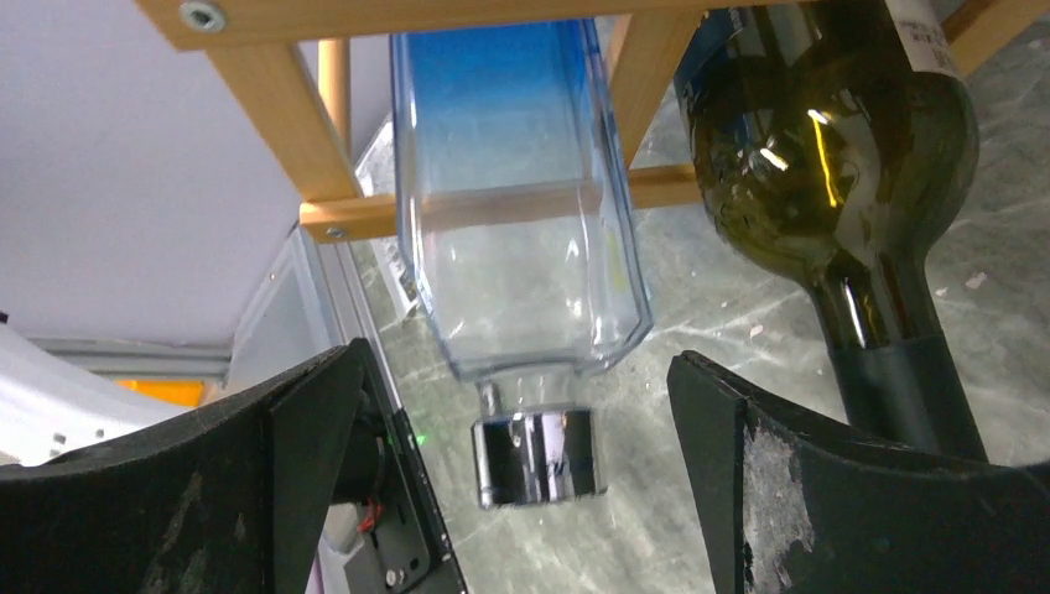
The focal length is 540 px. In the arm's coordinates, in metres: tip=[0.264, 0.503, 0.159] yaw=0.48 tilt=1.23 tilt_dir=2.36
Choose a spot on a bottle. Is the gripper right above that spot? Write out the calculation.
Bottle: pixel (515, 228)
Going straight down, the gripper lands at: (513, 361)
Gap right in the picture ≈ 0.016 m
Gap up in the picture ≈ 0.031 m
Picture right, in the arm's axes = (cos(yaw), sin(yaw)) = (cos(0.48), sin(0.48)) = (0.887, 0.462)
Picture up, in the arm's axes = (-sin(yaw), cos(yaw)) = (-0.462, 0.887)
Move = gap right * picture right + gap up * picture up = 0.016 * (0.887, 0.462) + 0.031 * (-0.462, 0.887) = (0.000, 0.035) m
Goal = tip + move = (0.264, 0.503) + (0.000, 0.035) = (0.264, 0.538) m
Distance to move = sqrt(0.000^2 + 0.035^2) = 0.035 m
Lined up (within 0.02 m)? 0.035 >= 0.02, so no
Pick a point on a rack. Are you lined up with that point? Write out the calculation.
Rack: pixel (249, 31)
Going straight down, the gripper lands at: (513, 361)
Gap right in the picture ≈ -0.004 m
Gap up in the picture ≈ 0.063 m
Picture right, in the arm's axes = (cos(yaw), sin(yaw)) = (cos(0.48), sin(0.48)) = (0.887, 0.462)
Picture up, in the arm's axes = (-sin(yaw), cos(yaw)) = (-0.462, 0.887)
Move = gap right * picture right + gap up * picture up = -0.004 * (0.887, 0.462) + 0.063 * (-0.462, 0.887) = (-0.033, 0.054) m
Goal = tip + move = (0.264, 0.503) + (-0.033, 0.054) = (0.231, 0.557) m
Distance to move = sqrt((-0.033)^2 + 0.054^2) = 0.063 m
Lined up (within 0.02 m)? 0.063 >= 0.02, so no
